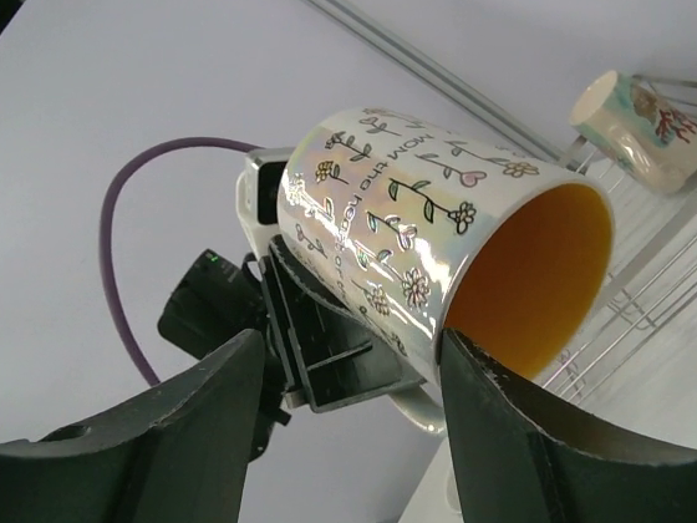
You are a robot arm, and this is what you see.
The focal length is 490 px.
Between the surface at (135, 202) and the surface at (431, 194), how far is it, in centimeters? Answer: It's about 73.4 cm.
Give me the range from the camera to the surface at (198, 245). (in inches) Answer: I'd estimate 31.5 in.
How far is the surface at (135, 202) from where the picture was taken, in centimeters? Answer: I'd say 78.8 cm.
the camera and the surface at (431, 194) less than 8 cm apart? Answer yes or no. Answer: no
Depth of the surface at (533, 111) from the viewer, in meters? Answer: The surface at (533, 111) sits about 0.825 m away.
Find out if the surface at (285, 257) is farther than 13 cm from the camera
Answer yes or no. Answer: yes
